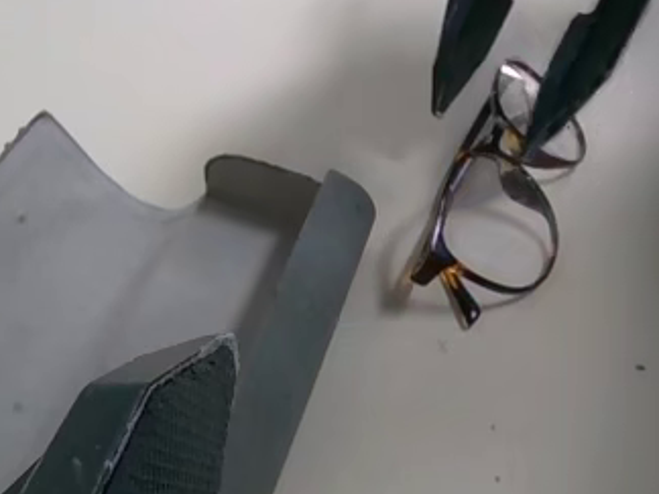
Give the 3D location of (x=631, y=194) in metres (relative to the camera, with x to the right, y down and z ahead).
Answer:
(0.110, -0.019, 0.289)

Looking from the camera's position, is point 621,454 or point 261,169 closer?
point 621,454

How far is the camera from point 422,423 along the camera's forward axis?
225 millimetres

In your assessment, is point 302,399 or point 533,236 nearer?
point 302,399

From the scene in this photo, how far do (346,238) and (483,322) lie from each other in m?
0.051

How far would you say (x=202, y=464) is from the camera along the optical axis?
0.089m

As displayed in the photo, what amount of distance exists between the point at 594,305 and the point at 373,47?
0.164m

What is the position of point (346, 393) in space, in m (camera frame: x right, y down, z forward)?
(0.005, 0.043, 0.233)

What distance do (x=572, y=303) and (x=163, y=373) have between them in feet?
0.643

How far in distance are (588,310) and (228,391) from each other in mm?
178

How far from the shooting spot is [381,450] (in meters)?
0.219

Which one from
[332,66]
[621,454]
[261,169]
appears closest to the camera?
[621,454]

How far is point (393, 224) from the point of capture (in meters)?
0.282

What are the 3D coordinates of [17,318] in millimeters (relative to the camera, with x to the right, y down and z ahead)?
(-95, 22, 257)

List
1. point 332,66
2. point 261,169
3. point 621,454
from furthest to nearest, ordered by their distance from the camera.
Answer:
point 332,66 > point 261,169 > point 621,454

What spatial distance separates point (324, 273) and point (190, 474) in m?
0.145

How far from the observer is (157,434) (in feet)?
0.250

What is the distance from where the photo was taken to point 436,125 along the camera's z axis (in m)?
0.320

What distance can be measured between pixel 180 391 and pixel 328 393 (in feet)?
0.503

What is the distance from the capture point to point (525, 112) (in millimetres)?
297

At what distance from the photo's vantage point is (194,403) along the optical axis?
0.088 metres

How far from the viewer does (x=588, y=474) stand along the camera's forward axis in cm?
21.1

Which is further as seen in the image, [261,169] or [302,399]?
[261,169]
